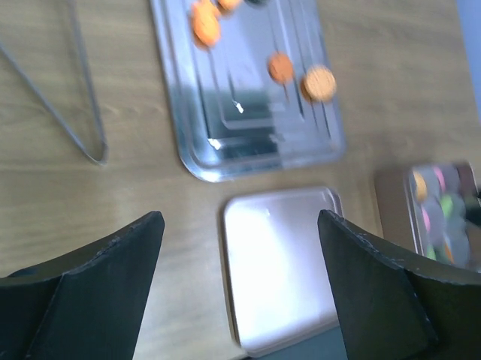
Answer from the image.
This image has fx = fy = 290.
Measured from the fingertips, the silver tray at (241, 125) is 253 mm away.
